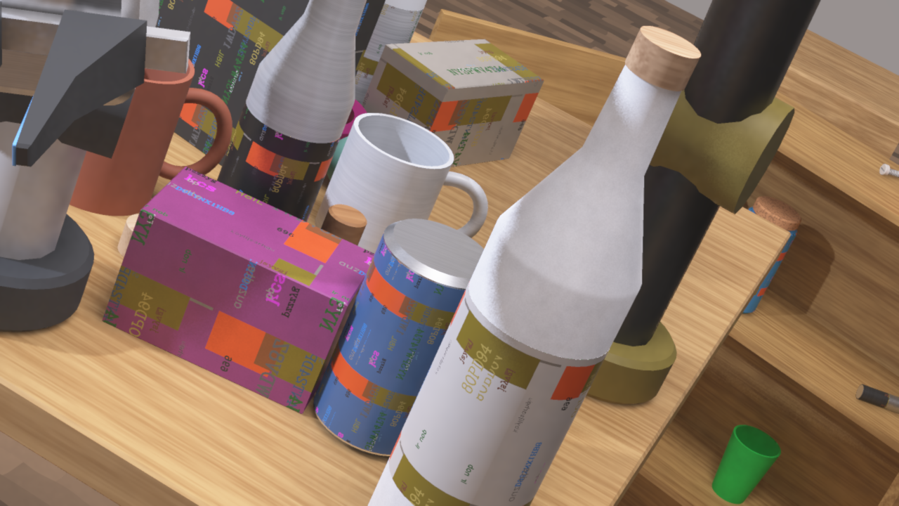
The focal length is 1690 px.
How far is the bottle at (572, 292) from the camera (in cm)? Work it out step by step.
Actual size ≈ 7.4 cm
Endpoints: (483, 252), (625, 317)
Size in pixels = √((625 − 483)² + (317 − 252)²) = 156 px
Distance from the camera = focal length × actual size ÷ size in pixels = 1690 × 7.4 ÷ 156 = 80.2 cm
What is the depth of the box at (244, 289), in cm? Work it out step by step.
Actual size ≈ 12.7 cm
Endpoints: (131, 238), (340, 334)
Size in pixels = √((340 − 131)² + (334 − 238)²) = 230 px
Distance from the camera = focal length × actual size ÷ size in pixels = 1690 × 12.7 ÷ 230 = 93.3 cm
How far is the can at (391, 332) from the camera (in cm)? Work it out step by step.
Actual size ≈ 13.3 cm
Endpoints: (342, 443), (441, 224)
Size in pixels = √((441 − 342)² + (443 − 224)²) = 240 px
Distance from the camera = focal length × actual size ÷ size in pixels = 1690 × 13.3 ÷ 240 = 93.7 cm
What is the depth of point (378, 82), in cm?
130.2
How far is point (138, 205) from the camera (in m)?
1.07
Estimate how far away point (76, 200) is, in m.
1.05
